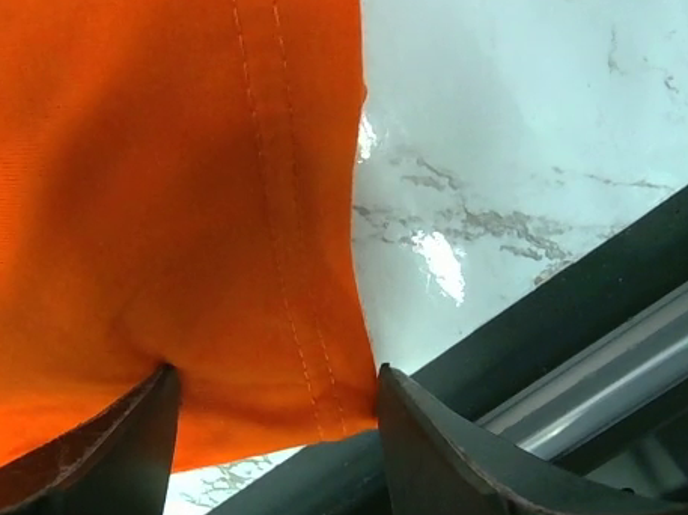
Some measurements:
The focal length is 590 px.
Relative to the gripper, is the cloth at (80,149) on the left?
Yes.

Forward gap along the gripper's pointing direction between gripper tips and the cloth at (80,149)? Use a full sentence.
The approach depth from the fingertips to the cloth at (80,149) is about 2.0 cm.

